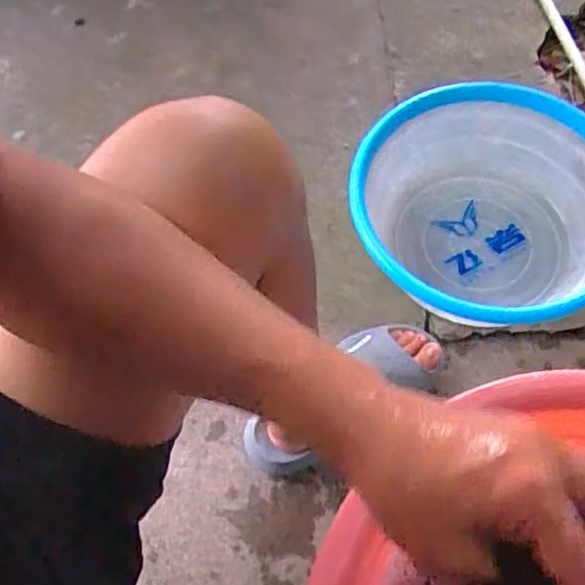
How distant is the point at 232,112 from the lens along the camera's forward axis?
0.391 m

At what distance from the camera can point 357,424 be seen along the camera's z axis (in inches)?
11.52

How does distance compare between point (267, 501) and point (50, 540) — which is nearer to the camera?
point (50, 540)

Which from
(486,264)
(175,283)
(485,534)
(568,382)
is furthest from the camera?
(486,264)

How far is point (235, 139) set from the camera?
0.398 meters

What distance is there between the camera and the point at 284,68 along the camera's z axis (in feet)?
3.945

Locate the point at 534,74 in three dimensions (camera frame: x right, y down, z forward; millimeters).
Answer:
(452, -405, 1131)

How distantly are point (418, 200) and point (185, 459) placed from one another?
54.1 cm

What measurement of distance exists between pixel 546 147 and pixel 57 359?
2.642 ft

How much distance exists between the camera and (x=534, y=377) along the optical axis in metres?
0.521

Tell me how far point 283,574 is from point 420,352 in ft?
1.097

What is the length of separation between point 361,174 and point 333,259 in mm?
147

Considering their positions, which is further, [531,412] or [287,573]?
[287,573]

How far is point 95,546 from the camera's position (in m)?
0.432

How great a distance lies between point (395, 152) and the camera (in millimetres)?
973

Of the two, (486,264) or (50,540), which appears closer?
(50,540)

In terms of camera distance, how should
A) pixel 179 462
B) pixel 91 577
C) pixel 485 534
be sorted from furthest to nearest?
pixel 179 462
pixel 91 577
pixel 485 534

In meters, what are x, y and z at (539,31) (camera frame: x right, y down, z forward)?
(0.480, -0.505, 1.177)

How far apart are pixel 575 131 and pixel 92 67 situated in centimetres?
82.4

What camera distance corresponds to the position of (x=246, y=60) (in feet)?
4.108

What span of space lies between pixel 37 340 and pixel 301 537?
20.80 inches

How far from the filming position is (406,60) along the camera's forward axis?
1139mm

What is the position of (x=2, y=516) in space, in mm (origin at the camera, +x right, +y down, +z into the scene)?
(-181, 141, 409)
